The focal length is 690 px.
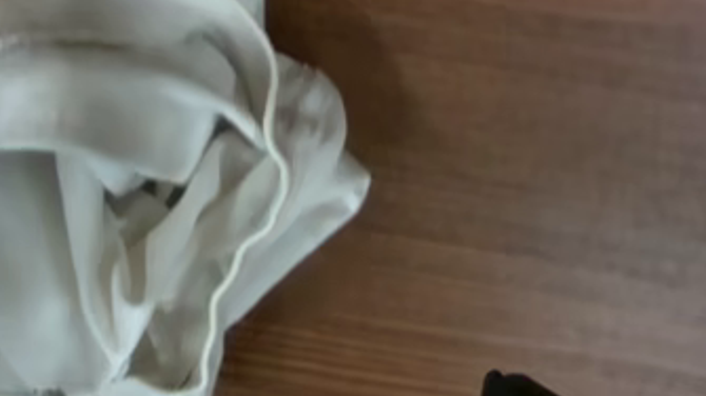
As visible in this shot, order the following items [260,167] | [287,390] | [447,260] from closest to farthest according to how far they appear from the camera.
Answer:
[260,167] < [447,260] < [287,390]

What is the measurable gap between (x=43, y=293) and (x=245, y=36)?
0.082 m

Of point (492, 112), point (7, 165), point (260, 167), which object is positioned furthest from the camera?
point (492, 112)

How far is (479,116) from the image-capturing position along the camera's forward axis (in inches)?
8.85

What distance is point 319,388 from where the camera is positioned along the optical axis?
10.84 inches

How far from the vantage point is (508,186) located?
0.237 metres

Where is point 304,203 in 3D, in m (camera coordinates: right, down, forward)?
(-0.014, 0.001, 0.193)

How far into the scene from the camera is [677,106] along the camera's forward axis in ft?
0.743

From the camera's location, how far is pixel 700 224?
0.246 m

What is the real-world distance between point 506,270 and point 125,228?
0.140 metres

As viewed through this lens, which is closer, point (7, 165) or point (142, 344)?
point (7, 165)

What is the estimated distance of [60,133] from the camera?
0.142m

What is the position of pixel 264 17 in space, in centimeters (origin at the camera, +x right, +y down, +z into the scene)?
(-2.7, -5.5, 20.6)

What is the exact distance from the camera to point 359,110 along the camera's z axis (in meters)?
0.222

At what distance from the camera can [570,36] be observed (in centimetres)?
21.4

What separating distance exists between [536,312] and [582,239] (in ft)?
0.107

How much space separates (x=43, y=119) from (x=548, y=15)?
0.147m

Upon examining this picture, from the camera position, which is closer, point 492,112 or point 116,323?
point 116,323

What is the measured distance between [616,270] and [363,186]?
0.101 metres

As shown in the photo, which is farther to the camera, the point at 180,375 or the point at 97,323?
the point at 180,375

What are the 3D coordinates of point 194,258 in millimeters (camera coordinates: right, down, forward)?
(-41, 16, 175)

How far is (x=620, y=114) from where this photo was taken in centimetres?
22.7

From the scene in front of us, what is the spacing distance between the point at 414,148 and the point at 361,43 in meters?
0.040
